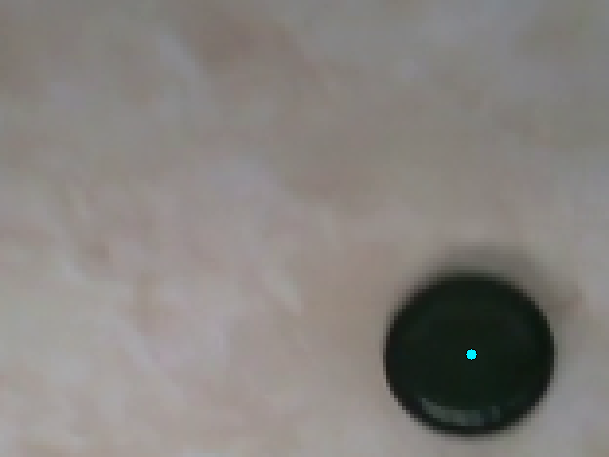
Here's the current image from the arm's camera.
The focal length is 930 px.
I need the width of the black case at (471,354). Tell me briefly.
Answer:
That'd be about 4.8 centimeters.
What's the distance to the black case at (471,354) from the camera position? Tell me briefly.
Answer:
Approximately 26.5 centimeters.
